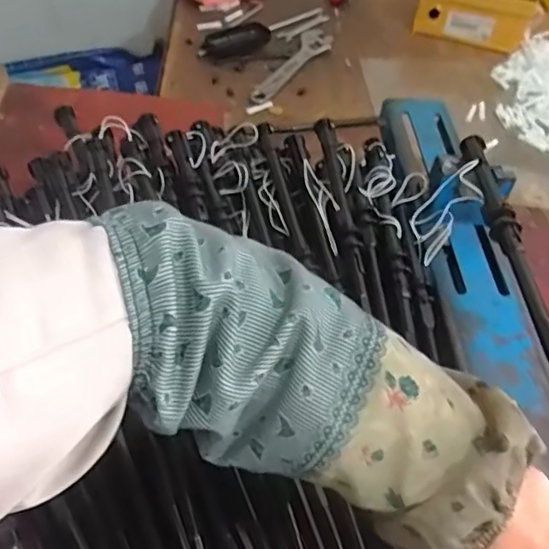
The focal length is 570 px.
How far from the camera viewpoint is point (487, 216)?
18.62 inches

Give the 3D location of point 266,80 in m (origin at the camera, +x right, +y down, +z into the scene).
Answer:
(-0.012, -0.308, 0.905)

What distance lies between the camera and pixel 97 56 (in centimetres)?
147.3

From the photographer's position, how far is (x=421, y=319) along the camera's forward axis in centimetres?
49.4

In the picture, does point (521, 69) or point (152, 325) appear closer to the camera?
point (152, 325)

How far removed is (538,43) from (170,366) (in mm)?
1050

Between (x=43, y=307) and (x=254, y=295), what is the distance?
0.304 ft

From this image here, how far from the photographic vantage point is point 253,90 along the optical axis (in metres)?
0.865

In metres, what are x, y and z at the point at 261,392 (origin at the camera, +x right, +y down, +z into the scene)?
(-0.006, 0.055, 0.266)

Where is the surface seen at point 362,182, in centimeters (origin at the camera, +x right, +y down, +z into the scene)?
(8.7, -9.1, 56.8)

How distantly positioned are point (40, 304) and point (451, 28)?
1.020 m

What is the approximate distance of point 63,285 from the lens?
0.700 feet

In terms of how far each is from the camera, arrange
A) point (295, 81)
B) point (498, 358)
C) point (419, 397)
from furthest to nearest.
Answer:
point (295, 81) > point (498, 358) > point (419, 397)

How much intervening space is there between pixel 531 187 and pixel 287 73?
16.24 inches

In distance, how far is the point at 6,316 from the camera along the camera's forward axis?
191mm

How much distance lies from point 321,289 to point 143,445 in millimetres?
203

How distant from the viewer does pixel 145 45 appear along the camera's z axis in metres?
1.431

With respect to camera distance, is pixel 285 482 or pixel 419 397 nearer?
pixel 419 397

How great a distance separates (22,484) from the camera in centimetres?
20.5

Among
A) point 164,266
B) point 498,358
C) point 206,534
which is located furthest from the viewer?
point 498,358

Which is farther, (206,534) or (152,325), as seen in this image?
(206,534)

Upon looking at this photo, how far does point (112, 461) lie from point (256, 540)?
115 millimetres

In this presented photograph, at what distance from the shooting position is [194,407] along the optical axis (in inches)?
9.84
